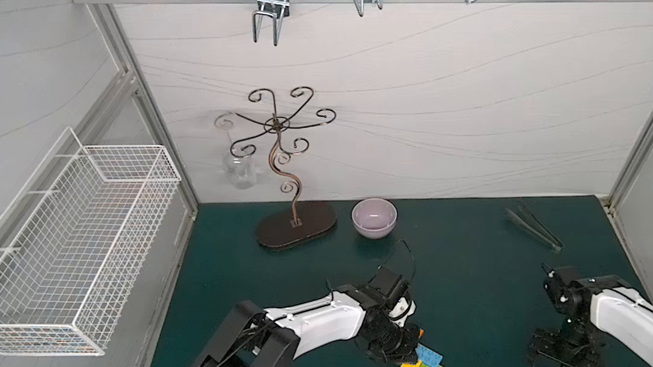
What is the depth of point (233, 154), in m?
0.869
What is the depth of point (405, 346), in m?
0.822
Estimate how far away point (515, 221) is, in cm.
118.4
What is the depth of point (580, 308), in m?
0.680
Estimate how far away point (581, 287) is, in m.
0.669
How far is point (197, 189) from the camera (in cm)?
122.6
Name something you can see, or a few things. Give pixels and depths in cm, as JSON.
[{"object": "small glass bottle", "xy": [241, 170], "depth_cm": 99.6}, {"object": "pink bowl", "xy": [373, 218], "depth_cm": 115.9}, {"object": "white wire basket", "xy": [104, 211], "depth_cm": 77.7}, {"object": "brown metal jewelry stand", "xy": [280, 231], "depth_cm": 114.3}, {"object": "black tongs", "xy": [544, 235], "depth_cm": 115.4}]
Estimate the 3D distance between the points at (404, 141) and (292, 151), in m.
0.353
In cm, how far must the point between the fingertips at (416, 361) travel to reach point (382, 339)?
14.7
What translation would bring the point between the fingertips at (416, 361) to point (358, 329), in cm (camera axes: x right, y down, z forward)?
-10.4, -11.0, -21.8
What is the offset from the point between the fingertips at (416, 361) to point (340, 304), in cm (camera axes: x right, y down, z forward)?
-12.9, -15.2, -24.7
